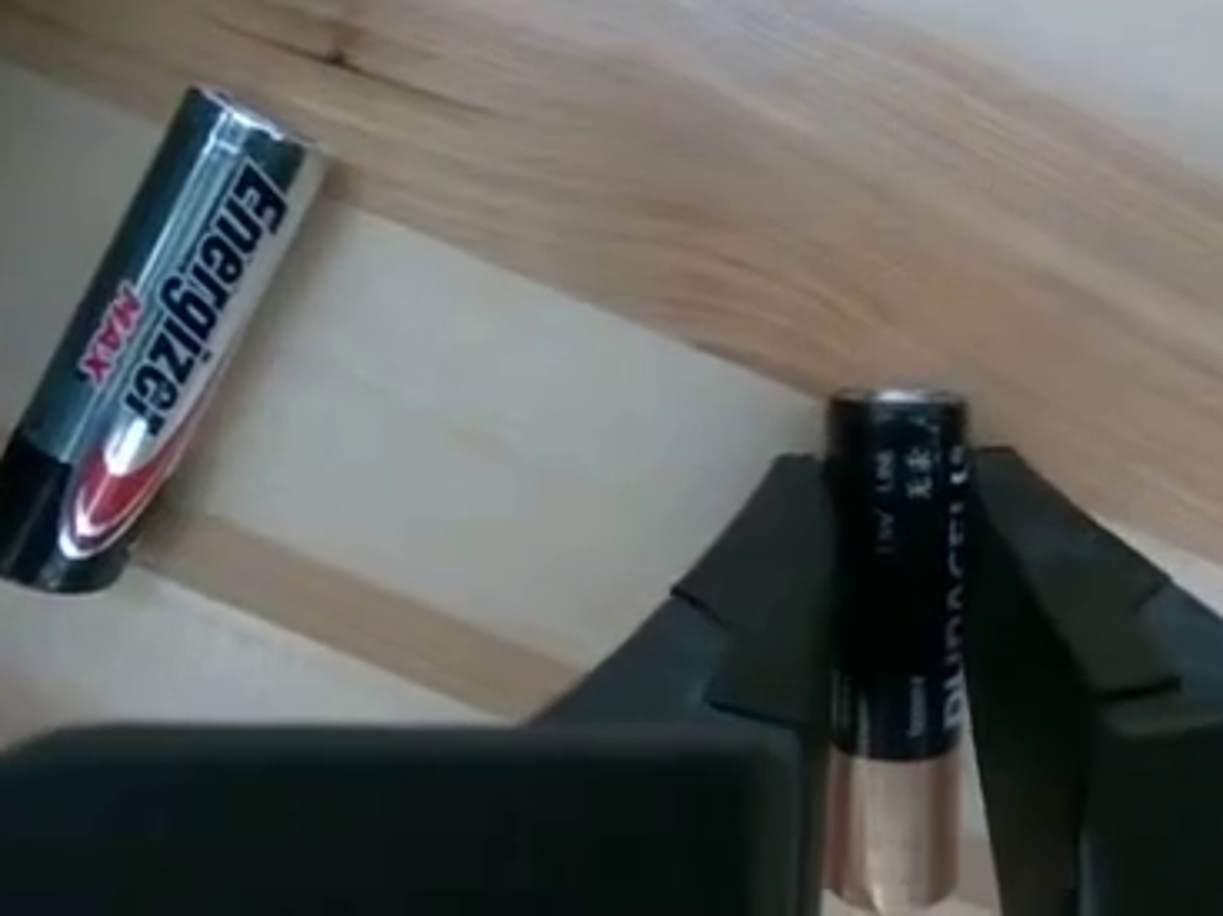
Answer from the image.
How much is the width of the silver battery located at column 148, row 341? Measure in m. Format: JSON
Answer:
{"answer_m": 0.013}
Where along the depth axis is the black-and-copper battery located at column 898, row 617, counting from the camera? Measure in m. Format: JSON
Answer:
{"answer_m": 0.094}
Need depth of the silver battery located at column 148, row 341 from the camera. Measure in m. Format: JSON
Answer:
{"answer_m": 0.095}
